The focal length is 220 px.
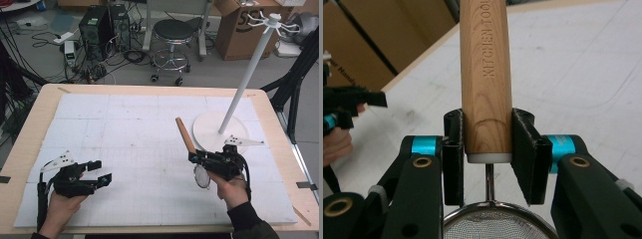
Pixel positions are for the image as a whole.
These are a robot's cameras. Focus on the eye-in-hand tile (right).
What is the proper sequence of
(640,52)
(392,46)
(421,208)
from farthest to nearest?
1. (392,46)
2. (640,52)
3. (421,208)

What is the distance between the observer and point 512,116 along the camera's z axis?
8.7 centimetres

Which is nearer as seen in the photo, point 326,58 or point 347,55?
point 326,58

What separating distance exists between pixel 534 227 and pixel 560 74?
0.808 feet

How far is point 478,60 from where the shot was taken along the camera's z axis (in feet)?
0.283

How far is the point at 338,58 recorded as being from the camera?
5.193 feet

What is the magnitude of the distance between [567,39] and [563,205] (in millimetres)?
330

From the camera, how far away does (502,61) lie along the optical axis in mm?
88

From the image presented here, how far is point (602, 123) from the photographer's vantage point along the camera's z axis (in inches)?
8.55

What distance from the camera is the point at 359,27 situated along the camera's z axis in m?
1.578

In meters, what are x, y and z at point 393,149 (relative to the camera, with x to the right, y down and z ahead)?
(-0.145, 0.048, 0.341)

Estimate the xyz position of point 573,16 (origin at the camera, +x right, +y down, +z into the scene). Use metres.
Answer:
(0.155, -0.176, 0.382)

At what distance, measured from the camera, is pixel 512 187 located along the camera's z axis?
210 millimetres

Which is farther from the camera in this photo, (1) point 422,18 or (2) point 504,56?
(1) point 422,18

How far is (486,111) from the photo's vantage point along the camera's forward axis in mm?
83

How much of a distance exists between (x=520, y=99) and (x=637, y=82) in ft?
0.404

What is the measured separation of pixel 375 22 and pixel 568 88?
178.5 cm
